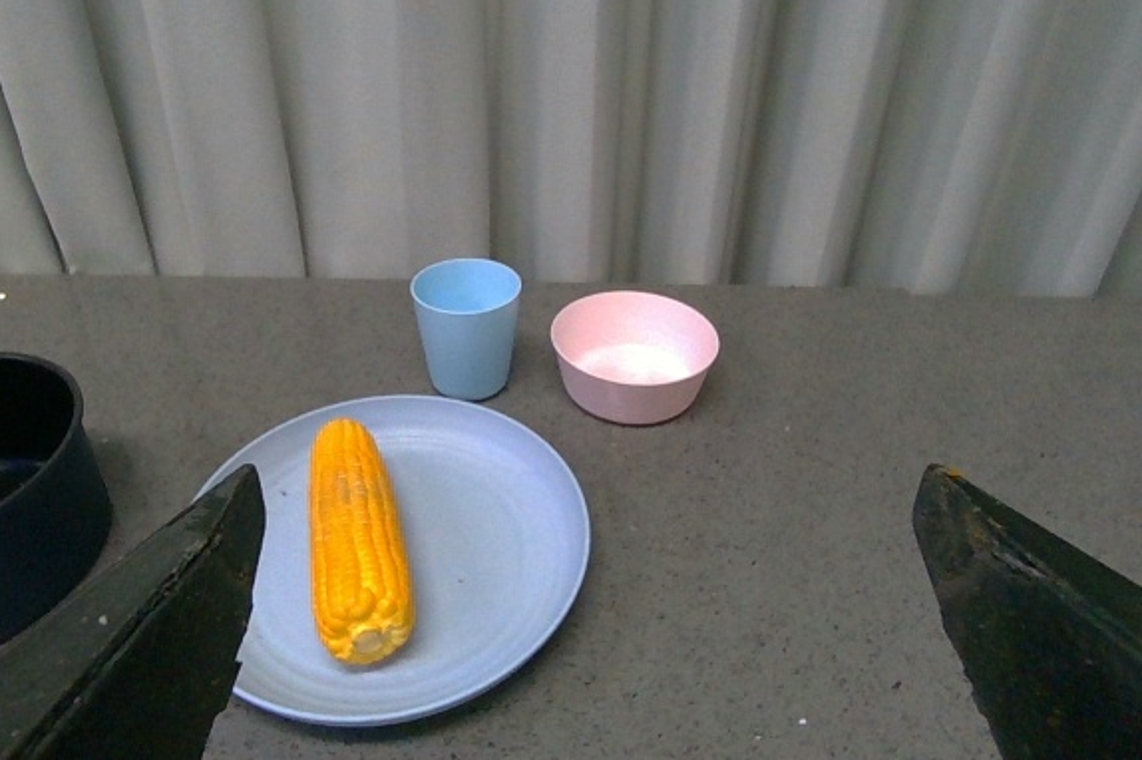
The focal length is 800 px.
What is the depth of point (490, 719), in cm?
36.5
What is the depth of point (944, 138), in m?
0.660
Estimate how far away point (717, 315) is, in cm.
68.2
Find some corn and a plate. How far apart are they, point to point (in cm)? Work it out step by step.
Corn: pixel (361, 581), depth: about 37.3 cm
Plate: pixel (490, 498), depth: about 48.2 cm
Offset across the image: about 6.0 cm
Depth offset = 48.2 - 37.3 = 10.9 cm
Total distance = sqrt(offset across the image^2 + depth offset^2) = sqrt(6.0^2 + 10.9^2) = 12.4 cm
